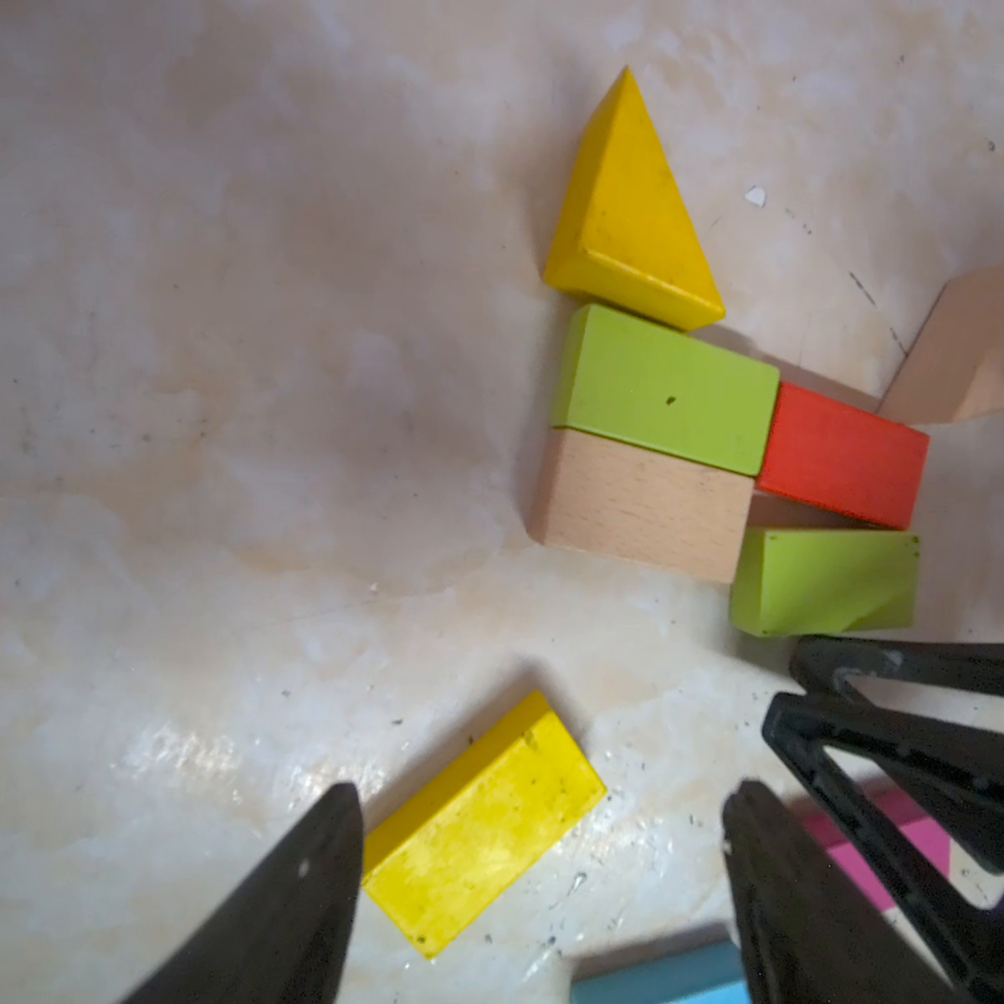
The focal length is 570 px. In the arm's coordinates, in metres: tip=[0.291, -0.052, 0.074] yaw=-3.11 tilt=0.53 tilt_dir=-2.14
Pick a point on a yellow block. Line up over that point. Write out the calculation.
Yellow block: at (487, 817)
Where the gripper would land: (471, 682)
Gap right in the image ≈ 0.001 m
Gap up in the image ≈ -0.029 m
Image right, in the arm's axes = (cos(yaw), sin(yaw)) = (cos(-3.11), sin(-3.11)) = (-1.000, -0.032)
Image up, in the arm's axes = (-sin(yaw), cos(yaw)) = (0.032, -1.000)
Move = gap right * image right + gap up * image up = 0.001 * (-1.000, -0.032) + (-0.029) * (0.032, -1.000) = (-0.002, 0.029) m
Target = tip + move = (0.291, -0.052) + (-0.002, 0.029) = (0.289, -0.023) m
Length of the move = sqrt((-0.002)^2 + 0.029^2) = 0.029 m
Lined up before moving (within 0.02 m)? 0.029 >= 0.02, so no
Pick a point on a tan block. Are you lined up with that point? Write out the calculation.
Tan block: at (632, 504)
Where the gripper would land: (471, 682)
Gap right in the image ≈ 0.040 m
Gap up in the image ≈ 0.046 m
Image right, in the arm's axes = (cos(yaw), sin(yaw)) = (cos(-3.11), sin(-3.11)) = (-1.000, -0.032)
Image up, in the arm's axes = (-sin(yaw), cos(yaw)) = (0.032, -1.000)
Move = gap right * image right + gap up * image up = 0.040 * (-1.000, -0.032) + 0.046 * (0.032, -1.000) = (-0.039, -0.047) m
Target = tip + move = (0.291, -0.052) + (-0.039, -0.047) = (0.252, -0.099) m
Length of the move = sqrt((-0.039)^2 + (-0.047)^2) = 0.061 m
Lined up (within 0.02 m)? 0.061 >= 0.02, so no
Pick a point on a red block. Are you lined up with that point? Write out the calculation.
Red block: at (844, 462)
Where the gripper would land: (471, 682)
Gap right in the image ≈ 0.109 m
Gap up in the image ≈ 0.057 m
Image right, in the arm's axes = (cos(yaw), sin(yaw)) = (cos(-3.11), sin(-3.11)) = (-1.000, -0.032)
Image up, in the arm's axes = (-sin(yaw), cos(yaw)) = (0.032, -1.000)
Move = gap right * image right + gap up * image up = 0.109 * (-1.000, -0.032) + 0.057 * (0.032, -1.000) = (-0.107, -0.060) m
Target = tip + move = (0.291, -0.052) + (-0.107, -0.060) = (0.184, -0.112) m
Length of the move = sqrt((-0.107)^2 + (-0.060)^2) = 0.123 m
Lined up (within 0.02 m)? 0.123 >= 0.02, so no
